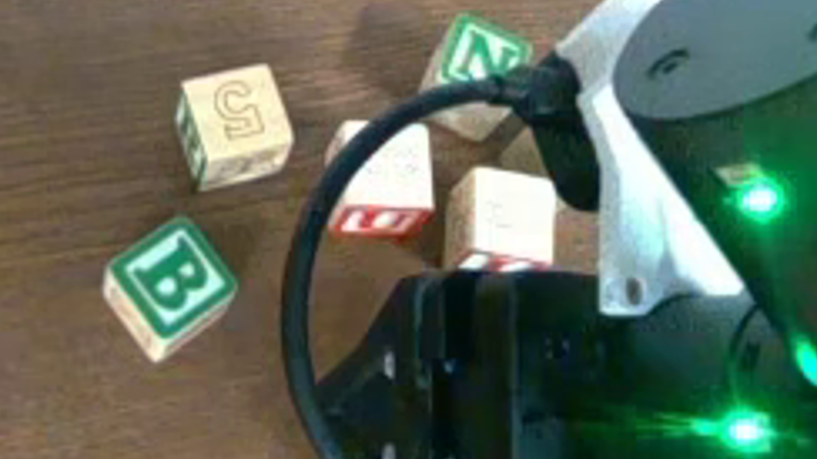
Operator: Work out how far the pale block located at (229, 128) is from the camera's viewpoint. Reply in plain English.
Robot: The depth at the pale block located at (229, 128) is 356mm.
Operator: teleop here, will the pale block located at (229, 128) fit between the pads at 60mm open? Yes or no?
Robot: Yes.
